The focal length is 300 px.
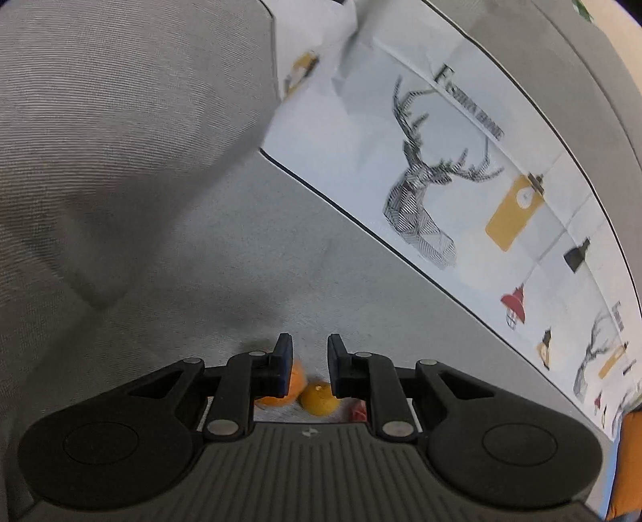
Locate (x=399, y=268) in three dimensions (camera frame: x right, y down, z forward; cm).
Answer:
(9.5, 0.1, 31.9)

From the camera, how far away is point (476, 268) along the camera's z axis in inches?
14.93

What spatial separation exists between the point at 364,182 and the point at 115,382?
31.5cm

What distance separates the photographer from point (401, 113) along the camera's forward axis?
0.336 metres

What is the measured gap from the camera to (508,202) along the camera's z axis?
14.19 inches

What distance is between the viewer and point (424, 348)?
291 millimetres

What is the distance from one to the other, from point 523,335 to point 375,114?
0.412m

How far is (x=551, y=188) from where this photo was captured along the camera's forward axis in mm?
334

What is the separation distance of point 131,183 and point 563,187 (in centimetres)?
52.2

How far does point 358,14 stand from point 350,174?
0.214 m

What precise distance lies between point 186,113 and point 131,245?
8.0 cm

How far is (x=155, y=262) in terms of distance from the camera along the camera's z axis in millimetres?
197

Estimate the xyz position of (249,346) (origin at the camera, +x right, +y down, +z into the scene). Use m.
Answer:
(-0.046, 0.057, 0.211)

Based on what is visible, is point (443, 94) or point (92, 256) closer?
point (92, 256)

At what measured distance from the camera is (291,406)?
0.207 meters

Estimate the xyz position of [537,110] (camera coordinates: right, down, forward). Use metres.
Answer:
(0.309, -0.217, 0.280)

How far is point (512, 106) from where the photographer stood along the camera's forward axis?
291 millimetres

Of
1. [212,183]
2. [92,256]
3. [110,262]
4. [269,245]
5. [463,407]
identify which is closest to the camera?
[463,407]

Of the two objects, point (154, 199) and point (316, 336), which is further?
point (316, 336)

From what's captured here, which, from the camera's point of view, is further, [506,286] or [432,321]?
[506,286]

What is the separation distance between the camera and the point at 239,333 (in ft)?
0.693

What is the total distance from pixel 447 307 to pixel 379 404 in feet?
0.989

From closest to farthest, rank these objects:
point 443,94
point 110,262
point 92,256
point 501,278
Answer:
point 92,256 → point 110,262 → point 443,94 → point 501,278
